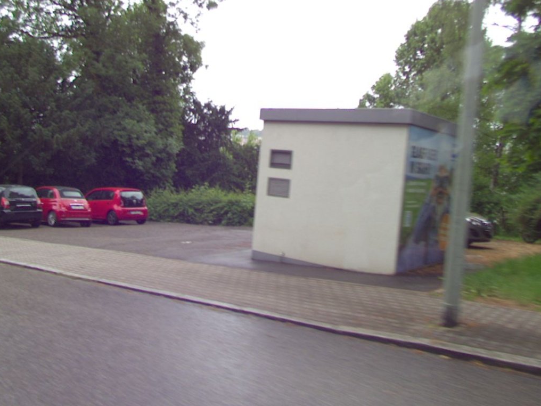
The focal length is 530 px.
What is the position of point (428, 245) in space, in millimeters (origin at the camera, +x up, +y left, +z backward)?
(-750, -2905, -10341)

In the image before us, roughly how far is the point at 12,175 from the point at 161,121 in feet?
30.3

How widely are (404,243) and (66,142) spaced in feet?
54.4

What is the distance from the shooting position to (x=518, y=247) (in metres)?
16.6

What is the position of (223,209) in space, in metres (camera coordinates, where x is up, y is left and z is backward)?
(-0.28, 2.05, -22.99)

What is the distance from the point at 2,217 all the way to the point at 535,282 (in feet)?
50.3

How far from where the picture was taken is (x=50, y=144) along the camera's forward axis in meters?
21.4

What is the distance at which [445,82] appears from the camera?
2558cm

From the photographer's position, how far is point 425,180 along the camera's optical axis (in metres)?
9.85

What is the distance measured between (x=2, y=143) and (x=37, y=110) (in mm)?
2710

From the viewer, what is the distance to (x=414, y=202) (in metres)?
9.51

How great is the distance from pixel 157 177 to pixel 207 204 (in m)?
7.83

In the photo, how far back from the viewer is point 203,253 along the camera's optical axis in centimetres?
1219

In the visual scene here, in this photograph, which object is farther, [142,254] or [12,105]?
[12,105]

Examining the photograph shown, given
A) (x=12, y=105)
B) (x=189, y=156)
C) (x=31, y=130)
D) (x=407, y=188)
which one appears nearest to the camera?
(x=407, y=188)

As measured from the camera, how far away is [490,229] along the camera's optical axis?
1517cm

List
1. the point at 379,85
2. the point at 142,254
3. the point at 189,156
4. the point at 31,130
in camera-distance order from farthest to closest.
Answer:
the point at 379,85 → the point at 189,156 → the point at 31,130 → the point at 142,254

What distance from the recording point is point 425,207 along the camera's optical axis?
9930mm

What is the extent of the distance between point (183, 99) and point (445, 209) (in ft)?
90.5

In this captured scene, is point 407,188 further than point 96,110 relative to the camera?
No

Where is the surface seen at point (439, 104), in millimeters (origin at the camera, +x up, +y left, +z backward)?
(4151, -7200, -23831)

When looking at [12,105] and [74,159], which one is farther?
[74,159]

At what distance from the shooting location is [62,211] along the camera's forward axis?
18503 millimetres
